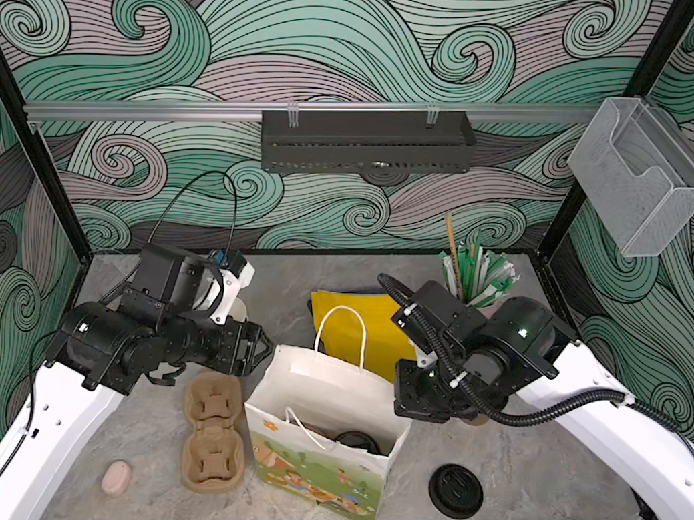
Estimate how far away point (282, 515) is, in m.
0.832
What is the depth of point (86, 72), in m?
0.925
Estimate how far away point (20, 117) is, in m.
0.960
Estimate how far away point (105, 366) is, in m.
0.417
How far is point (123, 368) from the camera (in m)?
0.438
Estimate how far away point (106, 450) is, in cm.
90.6
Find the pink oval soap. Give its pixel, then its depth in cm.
(116, 476), 84.0 cm
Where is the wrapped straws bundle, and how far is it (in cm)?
(463, 264), 95.4 cm
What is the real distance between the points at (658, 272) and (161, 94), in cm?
100.2
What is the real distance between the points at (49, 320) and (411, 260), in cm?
87.7
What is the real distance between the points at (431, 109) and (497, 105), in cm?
14.1
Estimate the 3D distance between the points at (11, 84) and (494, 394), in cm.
106.5
